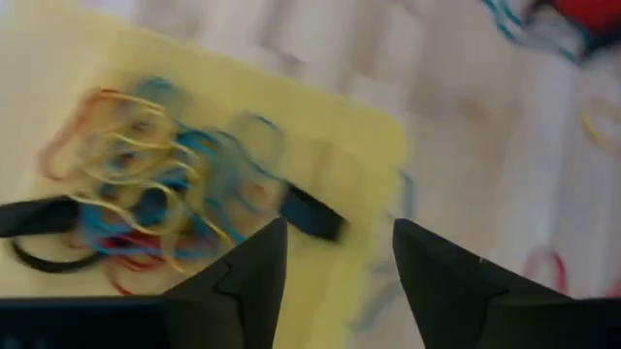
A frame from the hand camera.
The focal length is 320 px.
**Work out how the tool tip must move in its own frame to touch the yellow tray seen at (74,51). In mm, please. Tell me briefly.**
204 mm to the left, 65 mm up and 174 mm forward in the hand's frame.

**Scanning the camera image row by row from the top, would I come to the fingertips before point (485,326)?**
Yes.

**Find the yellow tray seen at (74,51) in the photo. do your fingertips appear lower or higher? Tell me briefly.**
In the photo, the fingertips appear lower than the yellow tray seen at (74,51).

